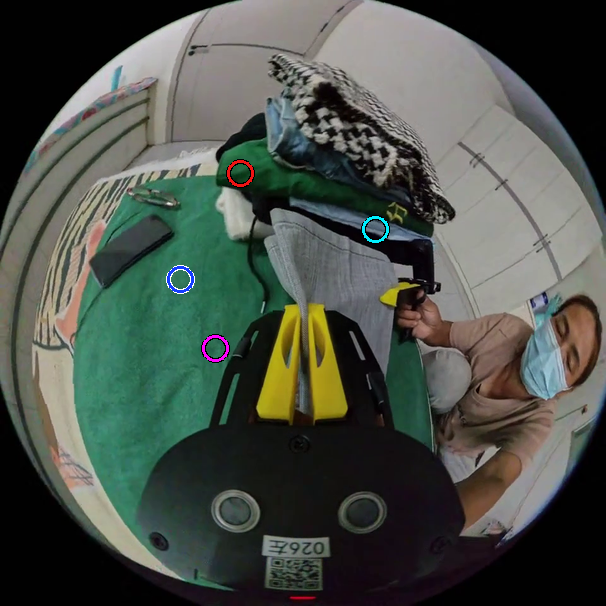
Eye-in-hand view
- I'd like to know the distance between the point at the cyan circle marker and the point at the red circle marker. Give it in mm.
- 266 millimetres
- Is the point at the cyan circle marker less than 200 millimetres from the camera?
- no
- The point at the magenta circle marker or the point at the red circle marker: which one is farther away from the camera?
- the point at the magenta circle marker
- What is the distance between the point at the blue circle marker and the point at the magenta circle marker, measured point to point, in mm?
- 139 millimetres
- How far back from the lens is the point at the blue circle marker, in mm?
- 264 millimetres
